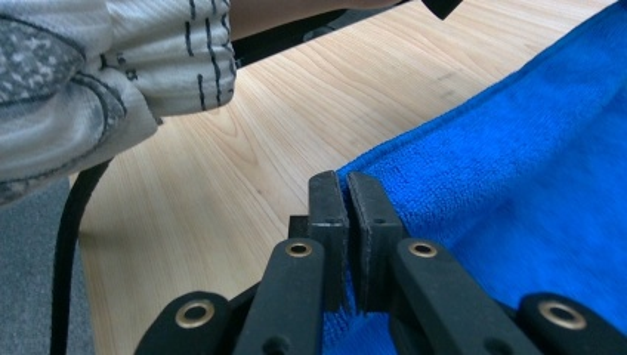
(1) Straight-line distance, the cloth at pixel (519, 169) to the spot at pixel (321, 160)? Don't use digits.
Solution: five inches
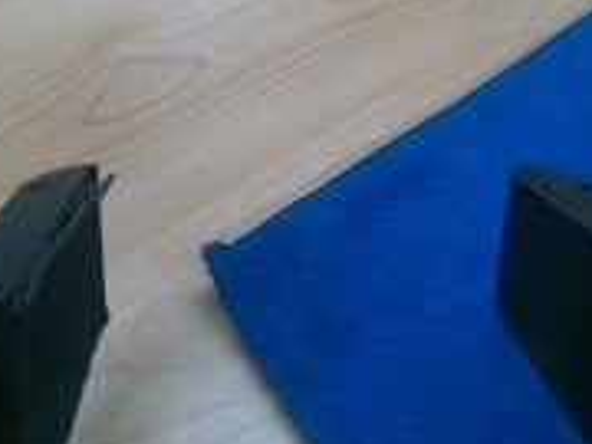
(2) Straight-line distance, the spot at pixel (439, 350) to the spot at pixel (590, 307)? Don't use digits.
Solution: two inches
